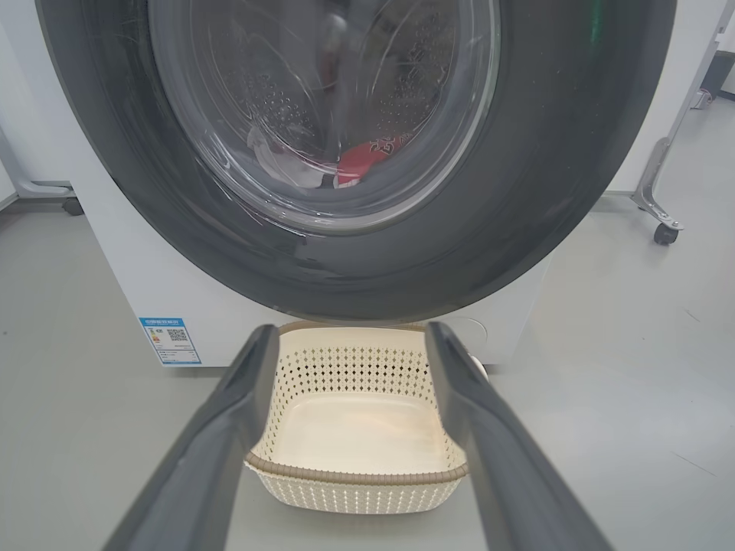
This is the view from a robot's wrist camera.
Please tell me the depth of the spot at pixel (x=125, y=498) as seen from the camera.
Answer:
About 0.447 m.
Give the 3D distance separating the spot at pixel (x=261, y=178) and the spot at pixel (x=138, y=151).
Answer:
Estimated: 0.130 m.
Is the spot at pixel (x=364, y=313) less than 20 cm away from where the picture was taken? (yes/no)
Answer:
no
